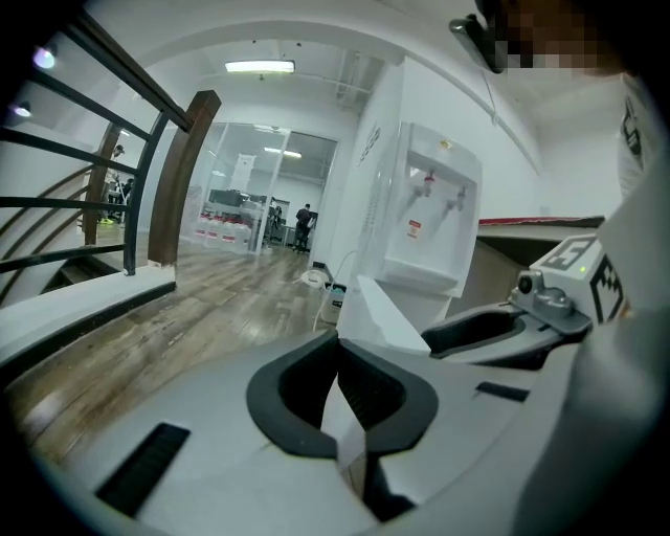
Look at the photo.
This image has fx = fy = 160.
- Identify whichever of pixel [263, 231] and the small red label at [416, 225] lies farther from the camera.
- Pixel [263, 231] is deeper.
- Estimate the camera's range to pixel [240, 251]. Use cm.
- Close to 224.8 centimetres.
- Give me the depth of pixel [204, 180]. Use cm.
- 220.1 centimetres.
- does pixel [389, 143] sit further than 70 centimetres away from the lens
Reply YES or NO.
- NO.
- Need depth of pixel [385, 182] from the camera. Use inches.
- Somewhere near 15.0 inches.
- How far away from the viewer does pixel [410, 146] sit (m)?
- Pixel [410, 146] sits about 0.329 metres away.
